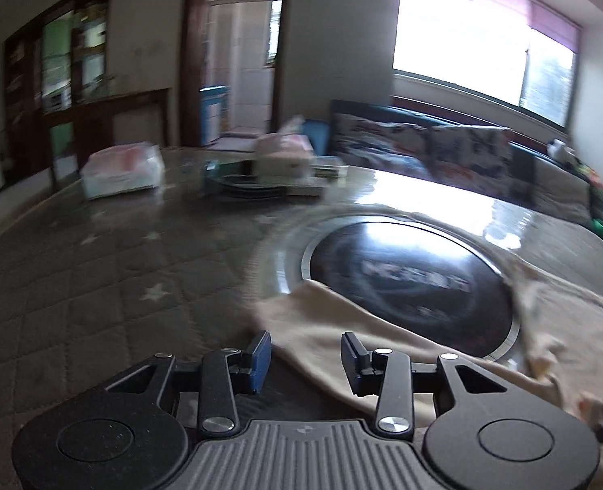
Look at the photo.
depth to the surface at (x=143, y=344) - 0.184 m
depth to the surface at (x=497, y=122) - 2.213 m
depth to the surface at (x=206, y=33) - 2.978 m
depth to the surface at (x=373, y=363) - 0.104 m
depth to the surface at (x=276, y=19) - 3.041 m
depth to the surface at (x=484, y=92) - 2.219 m
